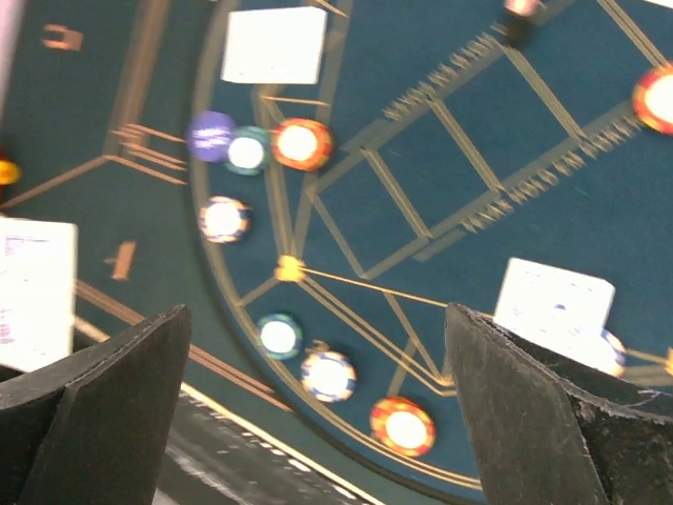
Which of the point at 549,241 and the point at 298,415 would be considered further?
the point at 298,415

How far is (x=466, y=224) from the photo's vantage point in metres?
0.350

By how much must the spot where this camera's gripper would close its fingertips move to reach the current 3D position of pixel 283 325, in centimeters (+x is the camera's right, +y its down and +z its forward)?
(-3.9, 3.6, 25.0)

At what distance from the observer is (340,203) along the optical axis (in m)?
0.388

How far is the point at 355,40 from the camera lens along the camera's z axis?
382mm

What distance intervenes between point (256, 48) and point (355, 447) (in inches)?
14.34

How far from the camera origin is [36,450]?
0.066m

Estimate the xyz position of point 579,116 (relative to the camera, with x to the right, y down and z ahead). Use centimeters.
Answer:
(16.8, -9.4, 32.2)

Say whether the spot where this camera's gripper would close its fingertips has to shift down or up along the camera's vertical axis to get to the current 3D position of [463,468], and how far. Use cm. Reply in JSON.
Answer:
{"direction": "down", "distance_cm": 13.9}

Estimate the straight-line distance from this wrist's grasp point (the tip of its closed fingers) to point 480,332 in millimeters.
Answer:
53

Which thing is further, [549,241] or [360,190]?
[360,190]

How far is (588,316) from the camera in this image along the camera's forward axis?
31.5 centimetres

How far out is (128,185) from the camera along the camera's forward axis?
18.91 inches

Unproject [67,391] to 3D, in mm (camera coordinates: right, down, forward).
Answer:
(-46, 24, 76)

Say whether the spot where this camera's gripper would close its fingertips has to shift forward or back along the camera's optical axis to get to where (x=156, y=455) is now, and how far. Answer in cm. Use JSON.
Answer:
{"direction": "back", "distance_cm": 3.1}

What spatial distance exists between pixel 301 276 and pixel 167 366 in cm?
27.8

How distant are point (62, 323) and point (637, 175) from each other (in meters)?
0.348

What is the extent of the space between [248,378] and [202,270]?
0.113 meters

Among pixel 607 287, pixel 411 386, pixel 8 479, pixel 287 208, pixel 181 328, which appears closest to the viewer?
pixel 8 479

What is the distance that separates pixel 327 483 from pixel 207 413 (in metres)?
0.135

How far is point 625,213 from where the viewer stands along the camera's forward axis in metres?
0.312

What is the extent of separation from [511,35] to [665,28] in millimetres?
93

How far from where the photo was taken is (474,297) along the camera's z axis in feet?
1.143

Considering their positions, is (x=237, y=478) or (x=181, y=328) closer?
(x=181, y=328)

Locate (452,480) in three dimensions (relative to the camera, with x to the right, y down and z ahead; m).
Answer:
(0.090, 0.178, 0.355)

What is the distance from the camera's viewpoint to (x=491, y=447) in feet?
0.363

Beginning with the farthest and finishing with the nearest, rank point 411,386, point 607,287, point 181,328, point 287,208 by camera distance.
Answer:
1. point 287,208
2. point 411,386
3. point 607,287
4. point 181,328
